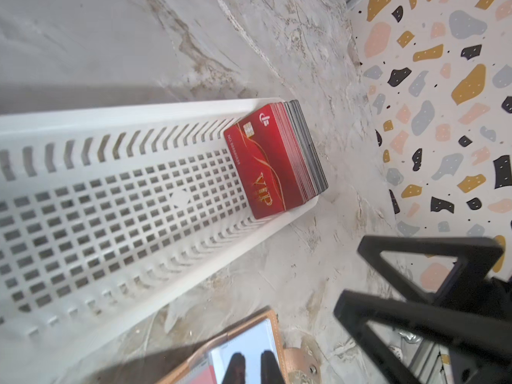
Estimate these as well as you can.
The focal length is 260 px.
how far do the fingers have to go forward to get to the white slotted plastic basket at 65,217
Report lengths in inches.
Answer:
2.8
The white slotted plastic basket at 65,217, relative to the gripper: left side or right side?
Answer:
left
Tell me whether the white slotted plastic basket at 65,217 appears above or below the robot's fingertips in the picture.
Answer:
above
